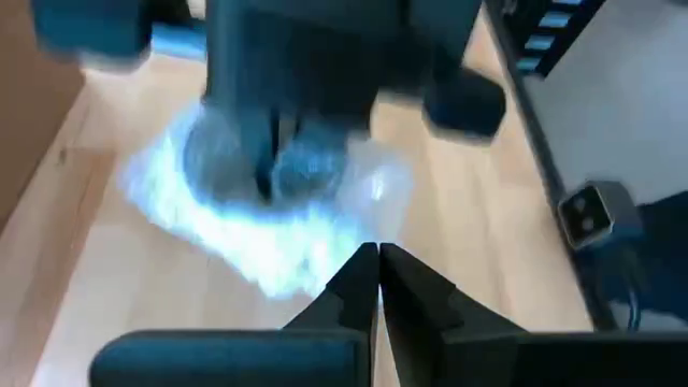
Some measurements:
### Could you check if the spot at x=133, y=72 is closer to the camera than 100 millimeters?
No.

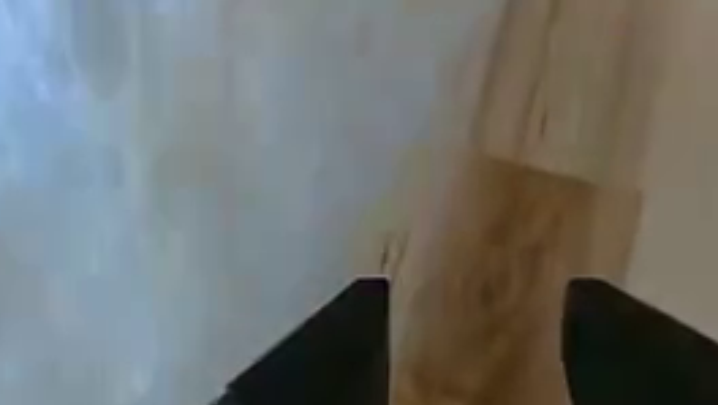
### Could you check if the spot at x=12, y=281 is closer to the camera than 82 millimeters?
No.

